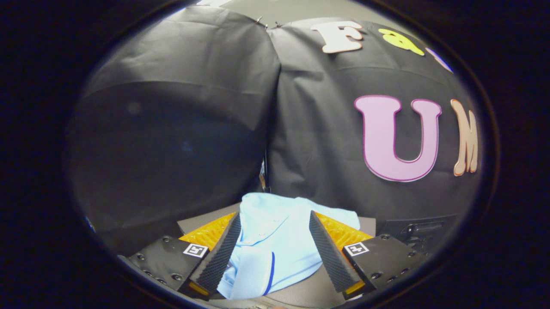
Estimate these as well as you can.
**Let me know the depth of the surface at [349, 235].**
Maybe 8.2 centimetres.

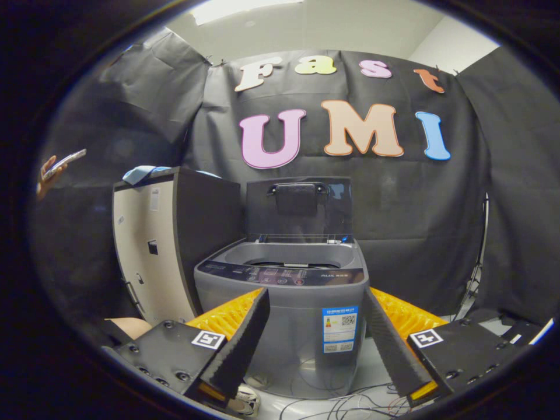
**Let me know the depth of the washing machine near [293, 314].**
Maybe 31.5 centimetres.

